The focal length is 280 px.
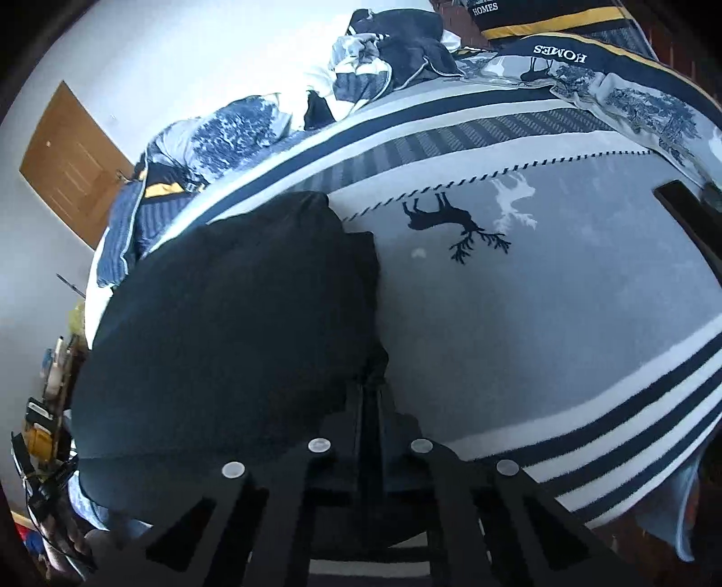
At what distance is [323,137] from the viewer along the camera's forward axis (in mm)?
495

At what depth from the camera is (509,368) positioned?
153mm

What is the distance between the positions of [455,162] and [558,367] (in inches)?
10.06

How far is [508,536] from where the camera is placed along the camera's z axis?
0.043 m

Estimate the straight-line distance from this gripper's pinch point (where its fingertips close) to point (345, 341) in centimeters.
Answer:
3.2

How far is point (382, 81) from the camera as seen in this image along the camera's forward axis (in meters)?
0.491

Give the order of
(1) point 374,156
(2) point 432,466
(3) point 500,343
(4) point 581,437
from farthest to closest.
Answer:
(1) point 374,156 → (3) point 500,343 → (4) point 581,437 → (2) point 432,466

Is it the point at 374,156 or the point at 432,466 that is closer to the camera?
the point at 432,466

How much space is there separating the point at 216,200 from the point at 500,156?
62.4 centimetres

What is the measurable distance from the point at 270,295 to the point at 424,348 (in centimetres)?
10.4

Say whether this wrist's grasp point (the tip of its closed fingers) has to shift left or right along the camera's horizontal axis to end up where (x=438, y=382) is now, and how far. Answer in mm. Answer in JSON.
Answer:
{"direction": "right", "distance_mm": 44}

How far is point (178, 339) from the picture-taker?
15.0cm

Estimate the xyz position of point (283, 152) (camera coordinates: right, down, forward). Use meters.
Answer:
(-0.194, -0.391, 0.549)

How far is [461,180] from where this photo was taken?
0.255 m

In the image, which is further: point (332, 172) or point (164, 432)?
point (332, 172)

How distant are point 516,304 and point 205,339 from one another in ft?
0.665

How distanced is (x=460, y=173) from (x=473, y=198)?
5.3 centimetres

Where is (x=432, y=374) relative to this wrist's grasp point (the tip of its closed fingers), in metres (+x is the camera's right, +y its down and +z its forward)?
(0.041, -0.001, 0.040)

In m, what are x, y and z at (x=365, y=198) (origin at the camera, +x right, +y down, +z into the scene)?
(0.000, -0.138, 0.297)

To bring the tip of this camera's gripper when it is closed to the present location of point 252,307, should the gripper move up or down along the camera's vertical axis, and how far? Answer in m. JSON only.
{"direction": "up", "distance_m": 0.043}

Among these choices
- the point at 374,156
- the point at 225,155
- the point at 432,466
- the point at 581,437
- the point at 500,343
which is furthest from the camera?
the point at 225,155

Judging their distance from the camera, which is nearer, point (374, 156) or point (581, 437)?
point (581, 437)

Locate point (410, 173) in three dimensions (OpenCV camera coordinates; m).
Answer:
(0.053, -0.173, 0.294)

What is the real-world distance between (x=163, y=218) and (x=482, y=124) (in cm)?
98.3

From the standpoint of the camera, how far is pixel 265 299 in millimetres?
158

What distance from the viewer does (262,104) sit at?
0.553m

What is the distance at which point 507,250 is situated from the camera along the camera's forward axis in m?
0.193
